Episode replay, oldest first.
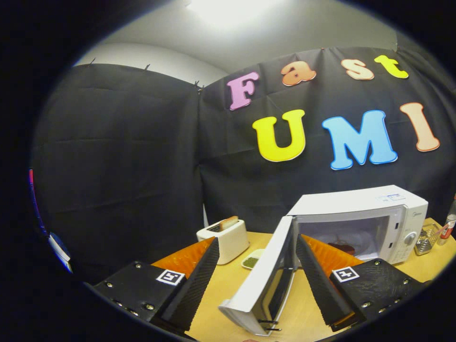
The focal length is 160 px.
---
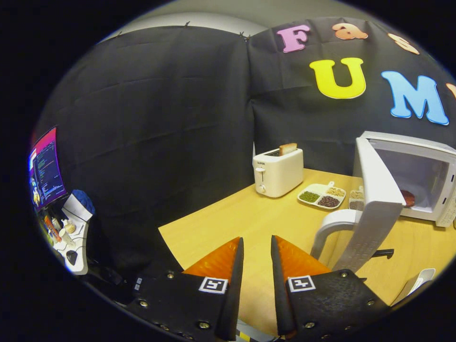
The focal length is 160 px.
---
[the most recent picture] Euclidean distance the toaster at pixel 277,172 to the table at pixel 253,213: 168 millimeters
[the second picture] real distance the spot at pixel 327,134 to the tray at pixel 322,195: 421 millimeters
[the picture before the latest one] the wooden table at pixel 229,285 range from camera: 356 millimeters
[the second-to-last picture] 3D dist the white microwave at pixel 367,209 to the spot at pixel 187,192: 910 millimeters
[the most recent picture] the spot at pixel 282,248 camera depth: 108 millimeters
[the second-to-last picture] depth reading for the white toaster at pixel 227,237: 518 millimeters
